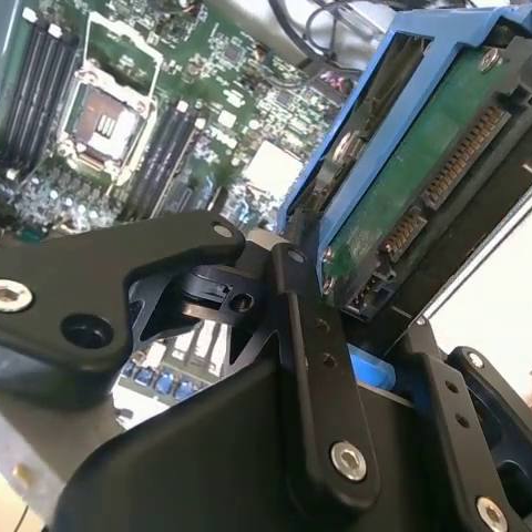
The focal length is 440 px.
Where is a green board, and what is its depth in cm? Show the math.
Position in the image: (458, 100)
Edges: (335, 279), (478, 70)
Span in the image = sqrt((478 - 335)^2 + (279 - 70)^2) = 253 px
Real span ≈ 6.2 cm
Distance = focal length * real span / span in the image = 440 * 6.2 / 253 = 10.8 cm
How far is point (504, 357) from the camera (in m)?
0.628
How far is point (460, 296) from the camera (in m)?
0.564
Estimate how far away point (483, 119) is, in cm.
9.4
